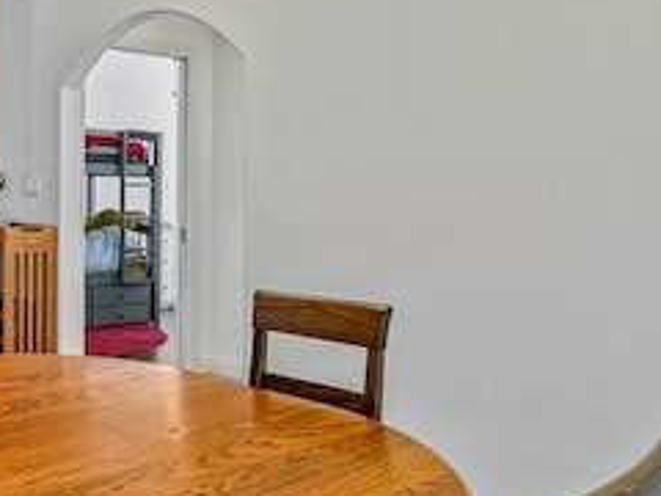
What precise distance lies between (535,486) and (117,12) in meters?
2.86

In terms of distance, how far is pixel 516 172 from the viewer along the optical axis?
9.77ft

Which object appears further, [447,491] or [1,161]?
[1,161]

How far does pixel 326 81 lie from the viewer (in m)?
3.40

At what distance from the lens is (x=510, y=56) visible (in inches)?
117

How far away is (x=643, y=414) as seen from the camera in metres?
2.79

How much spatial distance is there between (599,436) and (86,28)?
3.08m

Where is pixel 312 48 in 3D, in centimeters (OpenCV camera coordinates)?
(-8, -80, 344)

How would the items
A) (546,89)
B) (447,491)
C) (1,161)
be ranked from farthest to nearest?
(1,161), (546,89), (447,491)

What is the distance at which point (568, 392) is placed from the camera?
2.91m

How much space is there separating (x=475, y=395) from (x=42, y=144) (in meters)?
2.81

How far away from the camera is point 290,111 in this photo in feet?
11.5

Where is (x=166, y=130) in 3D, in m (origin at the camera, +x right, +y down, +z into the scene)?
(-1.49, -1.06, 7.61)

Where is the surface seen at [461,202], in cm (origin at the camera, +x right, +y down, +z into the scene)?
(42, -16, 309)

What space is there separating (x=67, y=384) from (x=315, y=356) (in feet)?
5.76

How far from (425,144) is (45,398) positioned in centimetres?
184

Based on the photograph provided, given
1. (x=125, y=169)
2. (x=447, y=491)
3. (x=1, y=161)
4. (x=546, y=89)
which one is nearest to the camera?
(x=447, y=491)

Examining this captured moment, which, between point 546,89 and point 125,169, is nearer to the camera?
point 546,89

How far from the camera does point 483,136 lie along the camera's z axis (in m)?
3.04

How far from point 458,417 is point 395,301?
0.45 m

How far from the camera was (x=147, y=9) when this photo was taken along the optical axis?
4.07 m

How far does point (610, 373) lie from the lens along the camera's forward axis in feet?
9.30

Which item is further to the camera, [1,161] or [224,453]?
[1,161]
